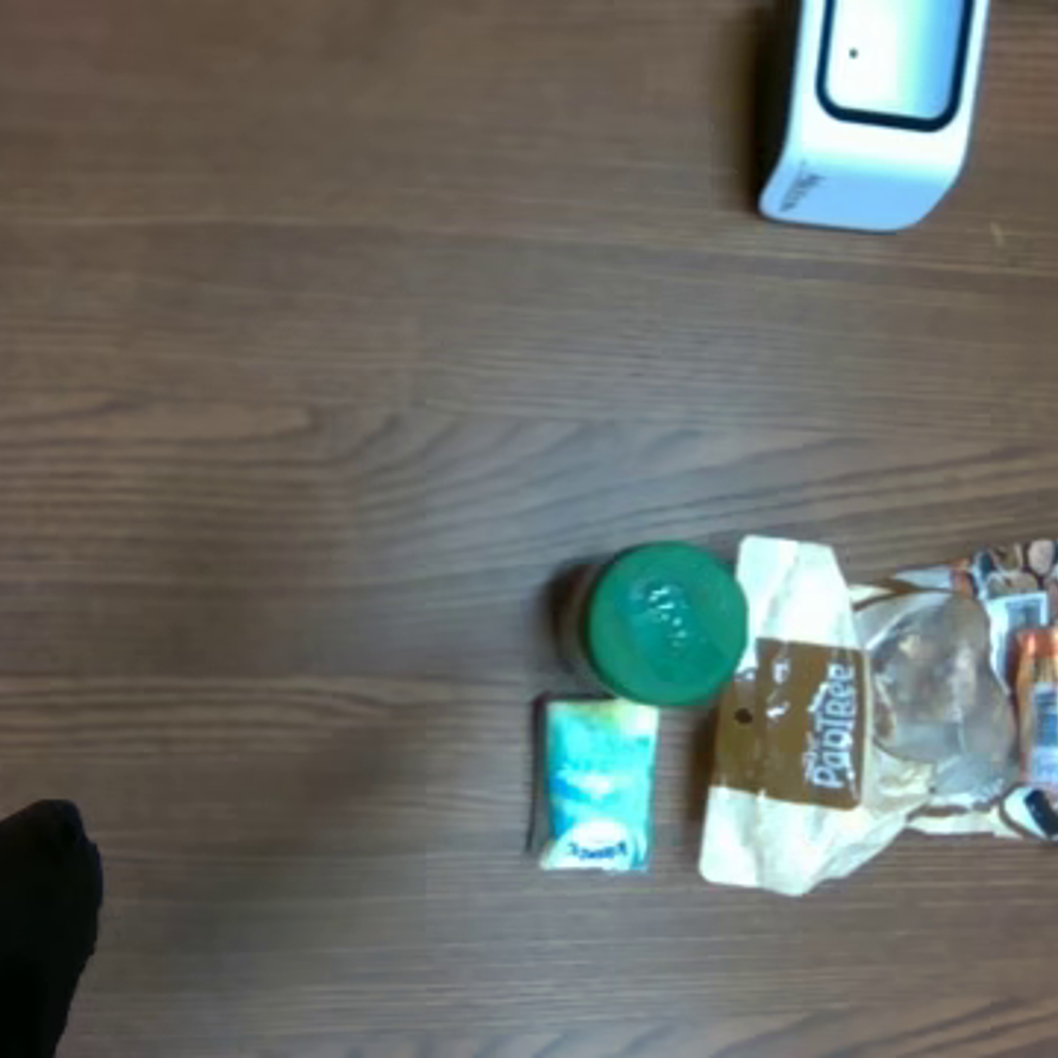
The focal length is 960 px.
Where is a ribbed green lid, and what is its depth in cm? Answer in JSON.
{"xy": [662, 636], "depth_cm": 37.7}
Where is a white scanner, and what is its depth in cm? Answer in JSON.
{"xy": [886, 60], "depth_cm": 43.4}
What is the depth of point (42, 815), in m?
0.089
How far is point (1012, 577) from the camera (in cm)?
48.8
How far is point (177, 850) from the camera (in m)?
0.413
